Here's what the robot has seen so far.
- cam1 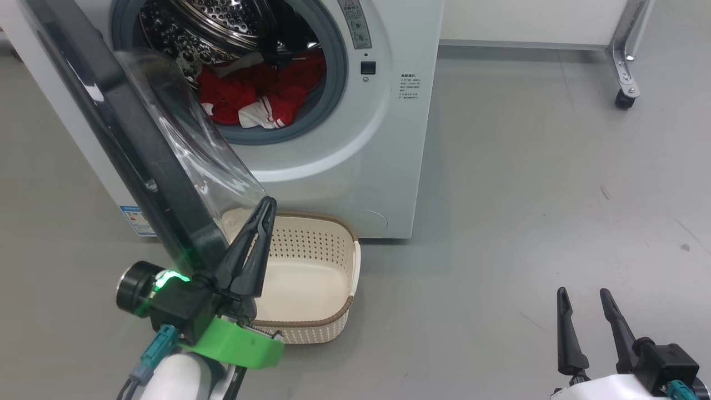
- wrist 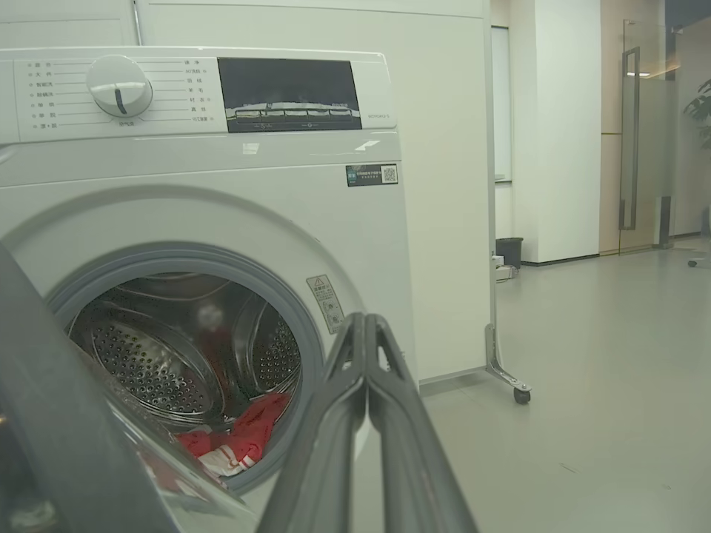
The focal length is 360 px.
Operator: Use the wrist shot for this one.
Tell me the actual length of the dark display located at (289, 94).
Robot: It comes to about 0.145 m.
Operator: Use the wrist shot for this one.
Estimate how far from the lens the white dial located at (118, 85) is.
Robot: Roughly 0.339 m from the viewpoint.
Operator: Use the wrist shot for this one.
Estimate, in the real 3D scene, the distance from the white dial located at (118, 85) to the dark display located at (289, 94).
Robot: Looks like 0.167 m.
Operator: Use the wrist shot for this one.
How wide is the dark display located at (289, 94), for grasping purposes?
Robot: Somewhere near 0.080 m.
